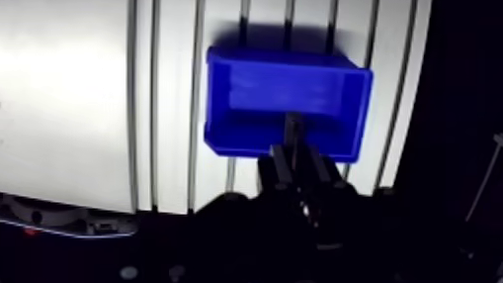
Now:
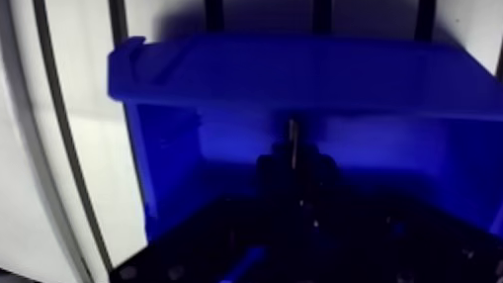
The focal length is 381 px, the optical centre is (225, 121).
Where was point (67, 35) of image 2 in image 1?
[169, 43]
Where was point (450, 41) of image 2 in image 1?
[340, 54]
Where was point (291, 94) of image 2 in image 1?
[281, 63]
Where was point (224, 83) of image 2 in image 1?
[258, 60]
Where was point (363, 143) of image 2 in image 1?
[303, 101]
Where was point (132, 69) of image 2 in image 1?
[223, 54]
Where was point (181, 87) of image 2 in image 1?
[245, 60]
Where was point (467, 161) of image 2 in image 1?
[349, 103]
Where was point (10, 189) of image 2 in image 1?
[104, 131]
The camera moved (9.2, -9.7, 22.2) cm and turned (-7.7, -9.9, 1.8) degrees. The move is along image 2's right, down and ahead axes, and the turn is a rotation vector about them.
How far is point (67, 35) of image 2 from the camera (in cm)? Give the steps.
Match in image 1: (169, 43)
Lens distortion: too large to triangulate
Depth by eye ~ 19.1 cm
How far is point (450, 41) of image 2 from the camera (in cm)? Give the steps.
Match in image 1: (340, 54)
Lens distortion: too large to triangulate
Depth by eye ~ 15.6 cm
